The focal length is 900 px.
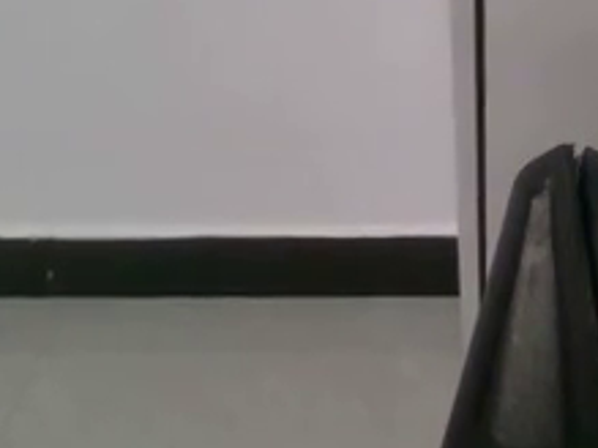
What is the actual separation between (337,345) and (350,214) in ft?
0.39

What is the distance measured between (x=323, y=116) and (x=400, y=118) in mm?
60

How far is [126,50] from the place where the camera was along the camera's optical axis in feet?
2.35

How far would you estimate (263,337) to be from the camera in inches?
32.44

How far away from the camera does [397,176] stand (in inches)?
29.61

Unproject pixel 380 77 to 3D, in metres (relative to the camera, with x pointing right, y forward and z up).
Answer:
(0.063, 0.691, 0.112)

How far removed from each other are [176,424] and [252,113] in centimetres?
26.4

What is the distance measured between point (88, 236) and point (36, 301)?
3.78 inches

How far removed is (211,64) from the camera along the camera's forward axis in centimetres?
70.9

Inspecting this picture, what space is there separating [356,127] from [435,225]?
12.0 centimetres

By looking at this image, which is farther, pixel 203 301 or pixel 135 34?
pixel 203 301

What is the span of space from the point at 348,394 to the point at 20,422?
26.9 centimetres

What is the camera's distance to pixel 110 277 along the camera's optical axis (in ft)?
2.85

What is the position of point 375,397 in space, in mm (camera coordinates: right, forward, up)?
(65, 760, -145)

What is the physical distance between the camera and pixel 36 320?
0.88m

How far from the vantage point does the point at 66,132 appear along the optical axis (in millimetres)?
778

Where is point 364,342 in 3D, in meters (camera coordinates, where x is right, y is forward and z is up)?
(0.059, 0.801, -0.105)

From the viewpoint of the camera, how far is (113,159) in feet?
2.59

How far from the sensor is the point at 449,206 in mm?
765
